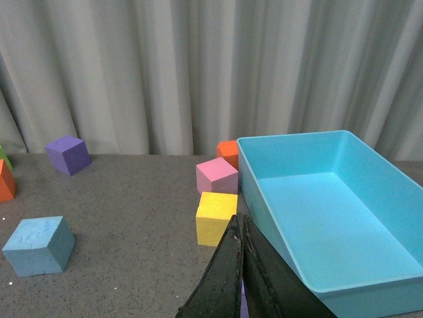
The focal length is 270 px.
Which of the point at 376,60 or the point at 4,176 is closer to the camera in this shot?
the point at 4,176

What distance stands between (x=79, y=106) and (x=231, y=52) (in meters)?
0.376

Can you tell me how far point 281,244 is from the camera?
12.22 inches

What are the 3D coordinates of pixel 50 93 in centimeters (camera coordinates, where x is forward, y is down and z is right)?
(58.0, -14.3, -35.3)

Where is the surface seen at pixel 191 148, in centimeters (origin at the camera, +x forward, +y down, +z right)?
(68.2, -2.8, -5.0)

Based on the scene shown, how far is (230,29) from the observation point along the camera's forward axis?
0.532m

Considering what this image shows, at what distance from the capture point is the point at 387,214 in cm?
44.6

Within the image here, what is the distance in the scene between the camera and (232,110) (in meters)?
0.628

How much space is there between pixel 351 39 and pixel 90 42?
0.525 meters

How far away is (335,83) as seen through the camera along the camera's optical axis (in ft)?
1.964

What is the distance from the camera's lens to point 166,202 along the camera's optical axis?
513 mm

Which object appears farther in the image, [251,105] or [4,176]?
[251,105]

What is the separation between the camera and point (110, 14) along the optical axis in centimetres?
50.6

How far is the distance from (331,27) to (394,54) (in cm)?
13.7

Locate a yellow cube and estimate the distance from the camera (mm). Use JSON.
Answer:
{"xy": [217, 216], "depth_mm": 385}

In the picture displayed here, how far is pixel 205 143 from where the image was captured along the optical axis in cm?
71.0

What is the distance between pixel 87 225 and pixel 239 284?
1.521 feet

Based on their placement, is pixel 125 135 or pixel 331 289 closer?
pixel 331 289
